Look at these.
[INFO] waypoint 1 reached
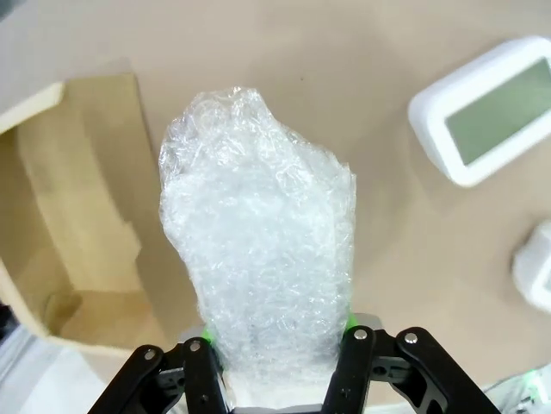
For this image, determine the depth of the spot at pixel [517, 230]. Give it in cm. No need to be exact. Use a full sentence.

The spot at pixel [517, 230] lies at roughly 25 cm from the camera.

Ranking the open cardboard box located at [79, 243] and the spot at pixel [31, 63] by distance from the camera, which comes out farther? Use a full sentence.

In terms of distance to the camera, between the open cardboard box located at [79, 243] and the spot at pixel [31, 63] the larger belongs to the open cardboard box located at [79, 243].

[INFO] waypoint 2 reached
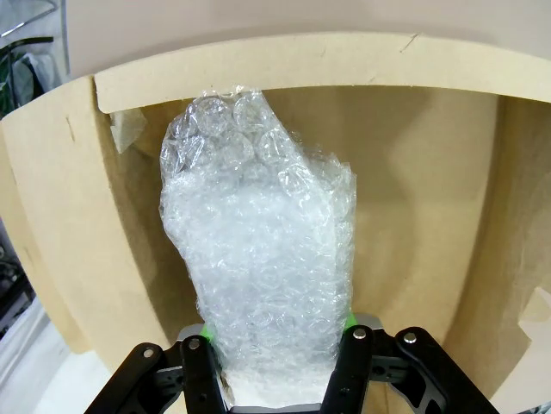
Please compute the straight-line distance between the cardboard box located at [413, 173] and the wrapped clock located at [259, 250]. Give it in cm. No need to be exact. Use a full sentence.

From the cardboard box located at [413, 173] to the wrapped clock located at [259, 250] it is 12 cm.

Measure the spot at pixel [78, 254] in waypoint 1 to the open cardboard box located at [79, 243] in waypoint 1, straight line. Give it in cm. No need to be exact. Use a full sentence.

The actual distance between the spot at pixel [78, 254] in waypoint 1 and the open cardboard box located at [79, 243] in waypoint 1 is close to 2 cm.

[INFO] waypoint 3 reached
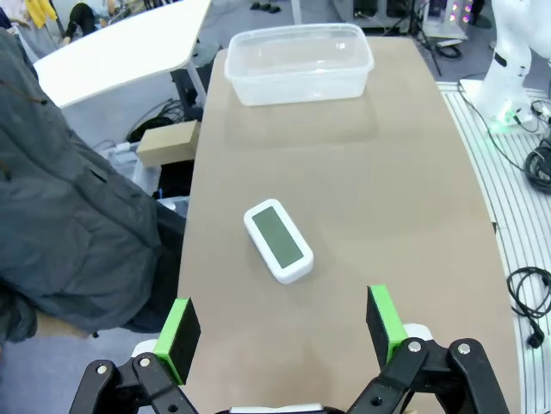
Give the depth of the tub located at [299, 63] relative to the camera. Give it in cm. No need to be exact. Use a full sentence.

Relative to the camera, the tub located at [299, 63] sits at a depth of 77 cm.

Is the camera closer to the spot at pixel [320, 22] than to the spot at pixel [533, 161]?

No

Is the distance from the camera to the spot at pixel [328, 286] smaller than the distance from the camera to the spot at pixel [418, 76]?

Yes

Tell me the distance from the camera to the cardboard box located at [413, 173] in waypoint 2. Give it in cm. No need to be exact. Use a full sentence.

In camera coordinates, the cardboard box located at [413, 173] in waypoint 2 has a depth of 17 cm.

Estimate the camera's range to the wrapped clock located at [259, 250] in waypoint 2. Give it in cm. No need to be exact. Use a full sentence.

The distance between the lens and the wrapped clock located at [259, 250] in waypoint 2 is 9 cm.

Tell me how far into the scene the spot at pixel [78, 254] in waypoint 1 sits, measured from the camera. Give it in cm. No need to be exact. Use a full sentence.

The distance from the camera to the spot at pixel [78, 254] in waypoint 1 is 32 cm.

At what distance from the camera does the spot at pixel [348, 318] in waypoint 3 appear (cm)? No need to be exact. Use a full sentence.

The spot at pixel [348, 318] in waypoint 3 has a depth from the camera of 47 cm.

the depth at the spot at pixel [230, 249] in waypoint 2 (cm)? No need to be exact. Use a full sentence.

The spot at pixel [230, 249] in waypoint 2 is at a depth of 9 cm.

